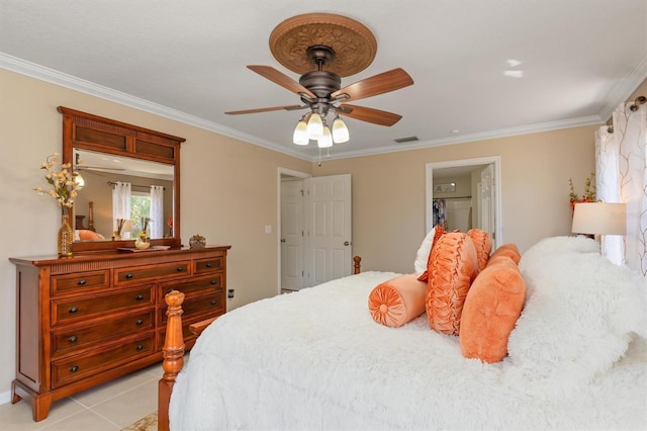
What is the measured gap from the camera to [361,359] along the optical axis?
1238mm

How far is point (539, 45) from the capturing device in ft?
7.23

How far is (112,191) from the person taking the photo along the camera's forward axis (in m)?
2.95

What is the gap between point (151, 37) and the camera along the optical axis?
2.11 m

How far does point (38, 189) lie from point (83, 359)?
1.26 m

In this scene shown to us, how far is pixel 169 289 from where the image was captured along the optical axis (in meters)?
2.93

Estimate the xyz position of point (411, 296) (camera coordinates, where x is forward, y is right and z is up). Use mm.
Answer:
(1633, 431, -397)

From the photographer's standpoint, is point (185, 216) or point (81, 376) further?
point (185, 216)

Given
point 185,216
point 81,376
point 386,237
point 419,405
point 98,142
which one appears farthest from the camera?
point 386,237

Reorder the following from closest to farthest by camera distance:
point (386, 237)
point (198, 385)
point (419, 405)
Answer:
point (419, 405) → point (198, 385) → point (386, 237)

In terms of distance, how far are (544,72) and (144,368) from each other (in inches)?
160

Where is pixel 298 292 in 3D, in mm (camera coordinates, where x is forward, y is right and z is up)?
(2197, -162, -507)

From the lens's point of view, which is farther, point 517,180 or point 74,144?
point 517,180

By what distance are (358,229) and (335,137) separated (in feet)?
10.9

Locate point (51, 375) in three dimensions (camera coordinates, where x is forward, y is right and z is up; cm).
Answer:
(221, -180, -106)

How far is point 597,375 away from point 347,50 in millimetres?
1954

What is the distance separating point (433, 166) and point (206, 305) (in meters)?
3.42

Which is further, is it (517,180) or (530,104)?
(517,180)

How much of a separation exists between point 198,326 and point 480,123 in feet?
12.1

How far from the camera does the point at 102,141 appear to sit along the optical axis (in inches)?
114

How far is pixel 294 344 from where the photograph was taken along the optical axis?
4.56 feet

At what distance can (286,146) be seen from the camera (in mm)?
4969

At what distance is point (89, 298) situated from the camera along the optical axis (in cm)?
241
